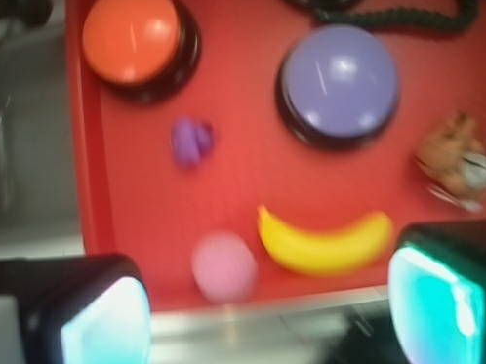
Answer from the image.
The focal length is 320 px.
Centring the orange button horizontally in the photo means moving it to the right.
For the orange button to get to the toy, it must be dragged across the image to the right.
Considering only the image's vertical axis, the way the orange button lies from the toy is up.
